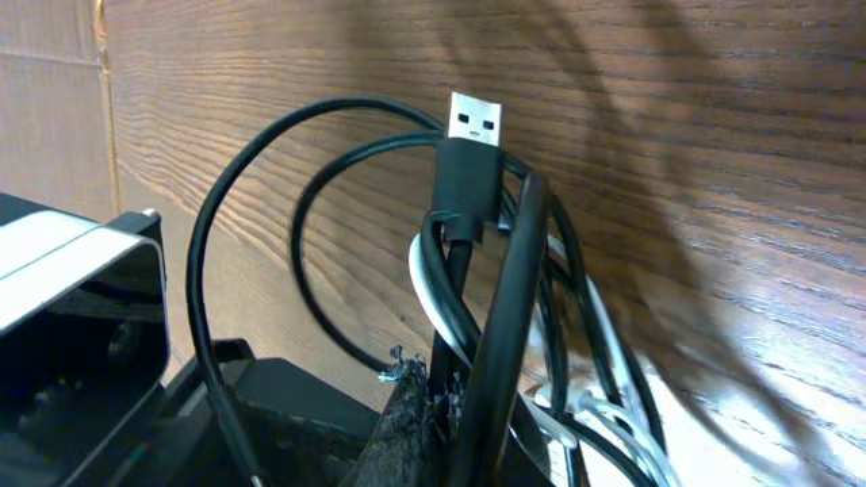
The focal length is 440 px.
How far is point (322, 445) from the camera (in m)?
0.117
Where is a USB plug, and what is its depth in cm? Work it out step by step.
Location: (474, 119)
Endpoints: (436, 165), (502, 171)
Span in the image = √((502 - 436)² + (171 - 165)²) = 66 px
True span ≈ 1.7 cm
Depth = focal length × true span / span in the image = 440 × 1.7 / 66 = 11.3 cm
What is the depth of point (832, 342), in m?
0.113
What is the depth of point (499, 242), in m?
0.180
